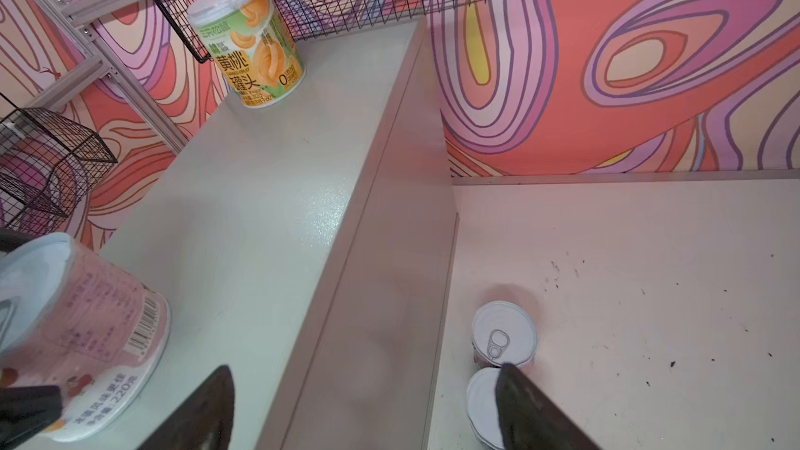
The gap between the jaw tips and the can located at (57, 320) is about 13 centimeters.
